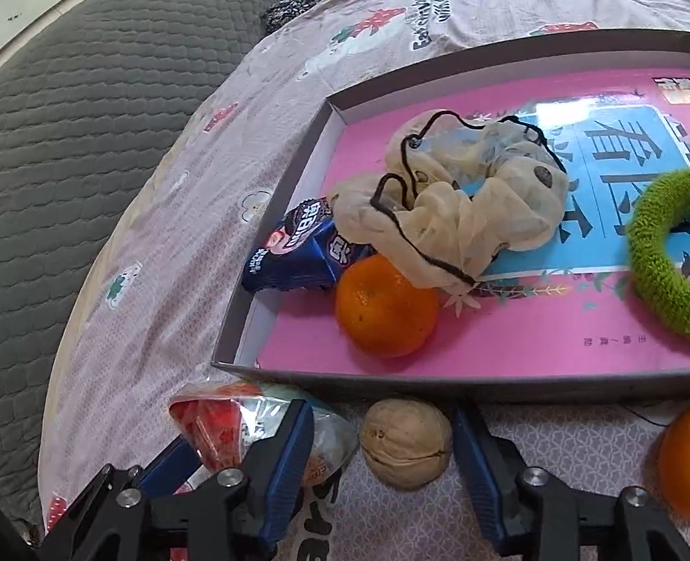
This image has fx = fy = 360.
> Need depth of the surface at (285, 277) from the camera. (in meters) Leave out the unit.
0.166
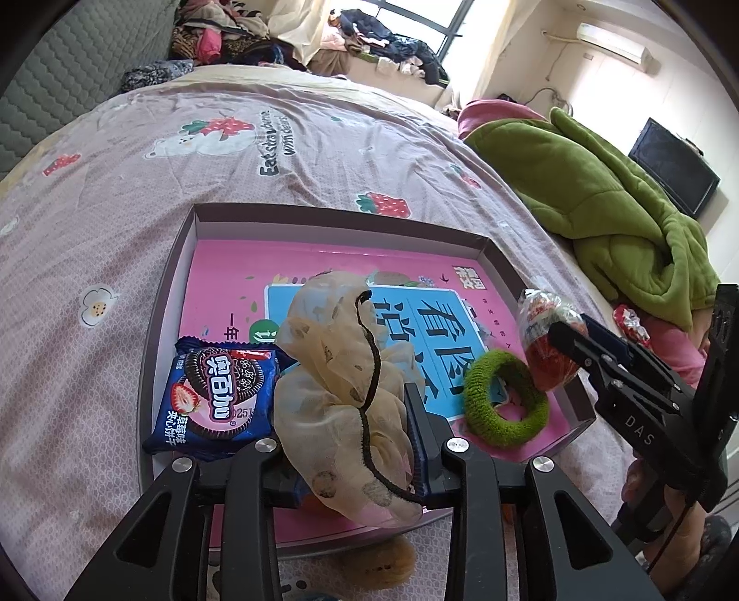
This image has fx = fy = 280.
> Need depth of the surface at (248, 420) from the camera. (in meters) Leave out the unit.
0.102
